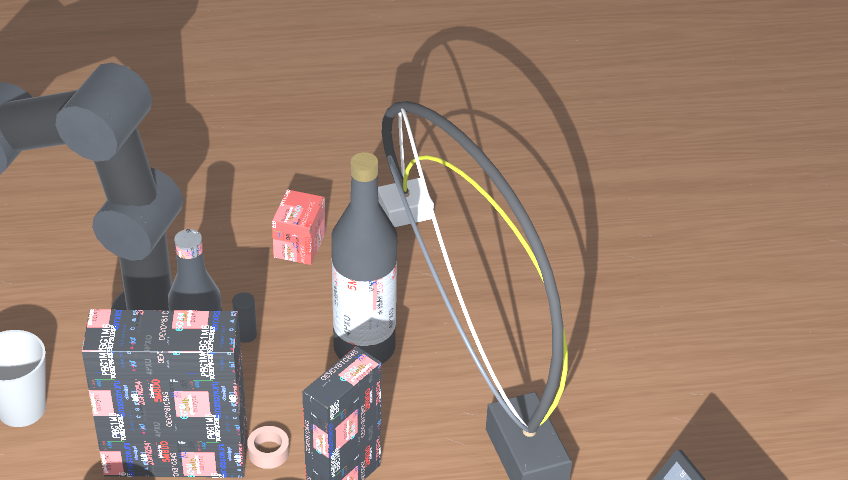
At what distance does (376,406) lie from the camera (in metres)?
1.821

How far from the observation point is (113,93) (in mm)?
1790

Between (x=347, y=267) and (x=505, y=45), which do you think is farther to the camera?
(x=505, y=45)

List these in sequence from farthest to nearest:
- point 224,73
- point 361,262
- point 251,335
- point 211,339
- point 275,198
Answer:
point 224,73 → point 275,198 → point 251,335 → point 361,262 → point 211,339

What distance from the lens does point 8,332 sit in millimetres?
1911

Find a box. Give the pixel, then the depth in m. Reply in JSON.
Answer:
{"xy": [167, 392], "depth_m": 1.781}

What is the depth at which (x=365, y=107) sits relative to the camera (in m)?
2.360

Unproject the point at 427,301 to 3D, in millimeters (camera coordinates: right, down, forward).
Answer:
(4, 78, 2091)

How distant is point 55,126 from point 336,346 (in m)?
0.436

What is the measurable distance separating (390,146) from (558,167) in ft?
0.923

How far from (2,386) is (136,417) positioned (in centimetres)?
17.1

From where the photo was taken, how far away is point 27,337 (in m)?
1.913

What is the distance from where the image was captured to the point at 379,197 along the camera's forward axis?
2.192 meters

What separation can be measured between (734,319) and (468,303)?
335 millimetres

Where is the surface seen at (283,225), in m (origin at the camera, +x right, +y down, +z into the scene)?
(-0.177, -0.018, 2.095)

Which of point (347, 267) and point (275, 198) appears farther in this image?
point (275, 198)

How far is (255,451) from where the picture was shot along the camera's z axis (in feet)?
6.200

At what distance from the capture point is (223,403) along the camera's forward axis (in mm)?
1794
